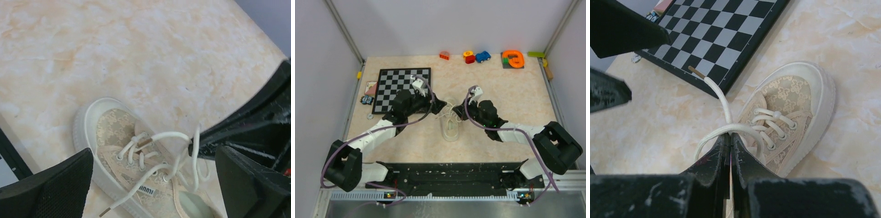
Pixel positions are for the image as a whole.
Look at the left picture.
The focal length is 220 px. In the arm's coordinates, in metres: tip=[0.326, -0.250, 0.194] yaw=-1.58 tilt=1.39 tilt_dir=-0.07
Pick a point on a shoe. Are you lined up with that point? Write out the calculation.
Shoe: pixel (151, 179)
Going straight down, the gripper lands at: (118, 192)
Gap right in the image ≈ 0.033 m
Gap up in the image ≈ 0.012 m
Image right, in the arm's axes = (cos(yaw), sin(yaw)) = (cos(-1.58), sin(-1.58)) = (-0.009, -1.000)
Image up, in the arm's axes = (-sin(yaw), cos(yaw)) = (1.000, -0.009)
Move = gap right × image right + gap up × image up = 0.033 × (-0.009, -1.000) + 0.012 × (1.000, -0.009) = (0.012, -0.033) m
New position = tip + move = (0.326, -0.250) + (0.012, -0.033) = (0.338, -0.283) m
Distance to move = √(0.012² + (-0.033)²) = 0.035 m
Lined up (within 0.02 m)? 0.035 ≥ 0.02, so no
